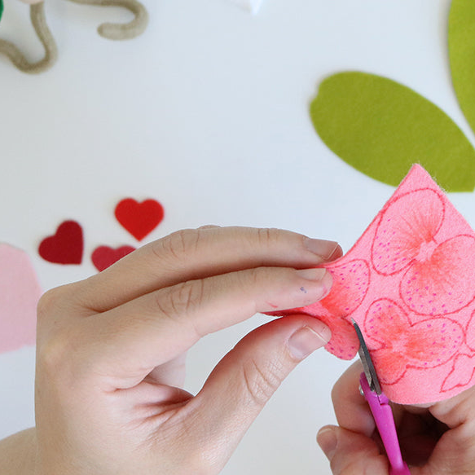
| straight-line distance the magenta felt shape at (424, 297) to the scissors at (390, 442) | 0.060 m |
| pixel (459, 239) distance from lens | 0.304 m |
| depth order the magenta felt shape at (424, 297) vs the red felt heart at (139, 216) - farther | The red felt heart |
| viewer distance to the scissors | 0.339 m |
| pixel (129, 323) camera range | 0.302 m |
| pixel (44, 207) camera range | 0.445 m |
| real distance pixel (459, 239) to the red felt heart at (139, 216) | 0.188 m |
| depth of pixel (248, 471) | 0.432 m |
